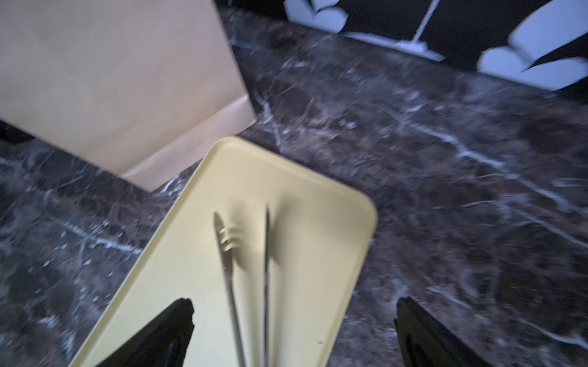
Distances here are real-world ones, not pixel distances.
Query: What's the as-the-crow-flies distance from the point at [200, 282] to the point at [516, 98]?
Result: Around 21.5 in.
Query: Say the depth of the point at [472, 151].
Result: Around 12.0 in.
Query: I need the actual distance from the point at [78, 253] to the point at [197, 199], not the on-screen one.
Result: They're about 7.7 in apart.
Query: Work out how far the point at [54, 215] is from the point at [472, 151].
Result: About 26.1 in, straight-line.
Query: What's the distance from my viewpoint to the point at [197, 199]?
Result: Close to 12.3 in.
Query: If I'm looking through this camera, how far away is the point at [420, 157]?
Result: Roughly 12.2 in from the viewpoint.
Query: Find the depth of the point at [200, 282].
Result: 10.9 in or so.
